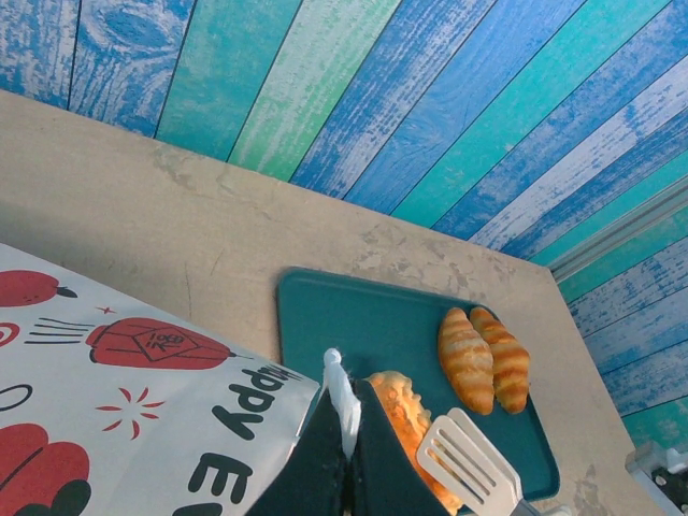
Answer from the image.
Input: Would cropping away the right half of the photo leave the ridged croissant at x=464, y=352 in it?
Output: No.
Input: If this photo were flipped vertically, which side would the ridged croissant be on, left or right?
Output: Right.
